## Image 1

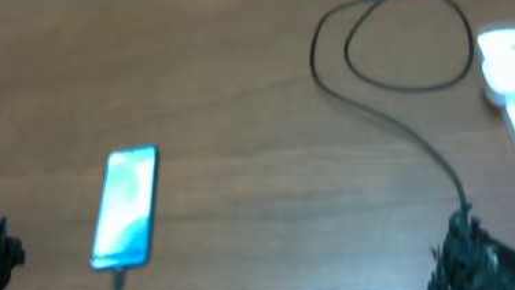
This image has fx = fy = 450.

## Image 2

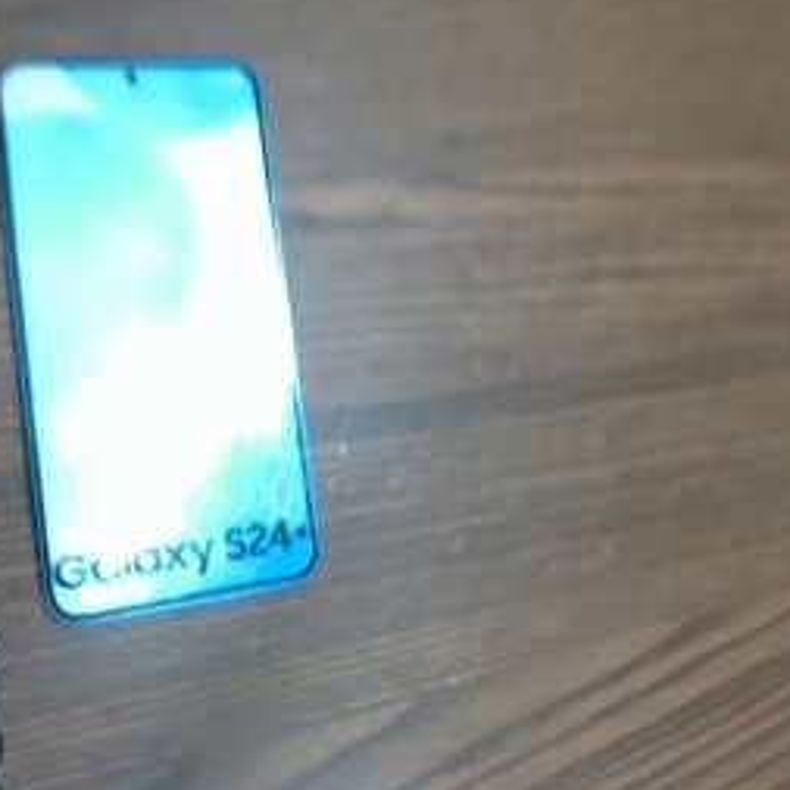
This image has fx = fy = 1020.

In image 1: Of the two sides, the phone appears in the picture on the left.
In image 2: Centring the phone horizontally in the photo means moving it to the right.
